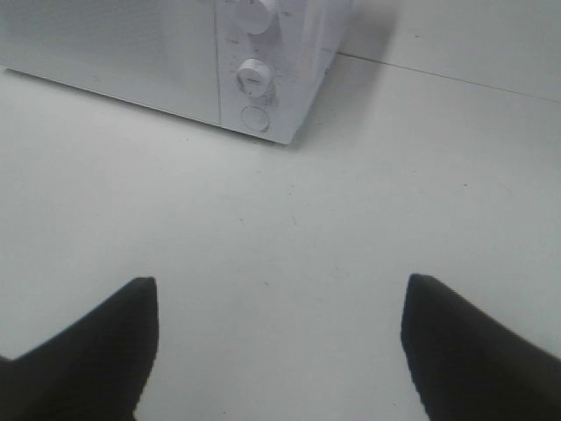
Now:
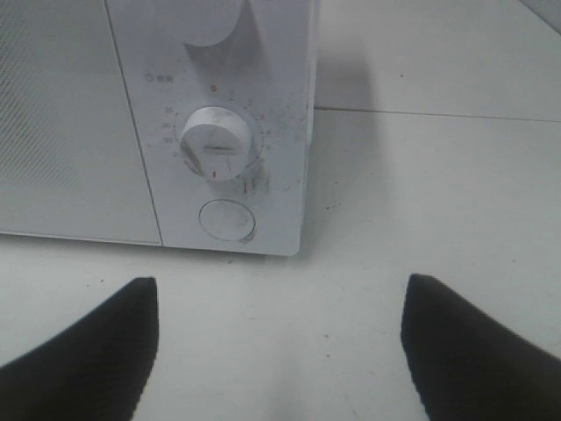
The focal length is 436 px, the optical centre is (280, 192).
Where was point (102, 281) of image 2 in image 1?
[186, 138]
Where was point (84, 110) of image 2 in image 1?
[193, 49]
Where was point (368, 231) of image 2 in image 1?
[340, 142]
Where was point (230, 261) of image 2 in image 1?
[255, 142]
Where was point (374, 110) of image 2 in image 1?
[383, 62]
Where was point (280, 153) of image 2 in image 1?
[285, 88]
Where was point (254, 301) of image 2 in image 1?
[263, 164]
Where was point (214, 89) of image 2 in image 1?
[256, 51]
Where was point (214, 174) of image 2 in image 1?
[250, 93]
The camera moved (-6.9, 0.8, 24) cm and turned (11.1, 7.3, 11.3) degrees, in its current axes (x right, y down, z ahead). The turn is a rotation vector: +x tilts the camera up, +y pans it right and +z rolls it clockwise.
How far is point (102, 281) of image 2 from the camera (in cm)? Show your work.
In image 1: (186, 138)
Lens distortion: small
Without the rotation = (186, 138) rotated by (-11.1, -7.3, -11.3) degrees = (125, 248)
Parallax in y = 248 - 281 = -33 px
Pixels from centre = 248 - 192 = 56 px
Depth = (focal length * move down - pixels from centre * move ahead) / parallax = (436 * 0.8 - 56 * 24) / (-33) = (348.8 - 1344) / (-33) = -995.2 / (-33) = 30.2 cm
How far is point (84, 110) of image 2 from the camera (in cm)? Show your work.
In image 1: (193, 49)
Lens distortion: small
Without the rotation = (193, 49) rotated by (-11.1, -7.3, -11.3) degrees = (120, 159)
Parallax in y = 159 - 110 = 49 px
Pixels from centre = 159 - 192 = -33 px
Depth = (focal length * move down - pixels from centre * move ahead) / parallax = (436 * 0.8 - (-33) * 24) / 49 = (348.8 - (-792)) / 49 = 1140.8 / 49 = 23.3 cm
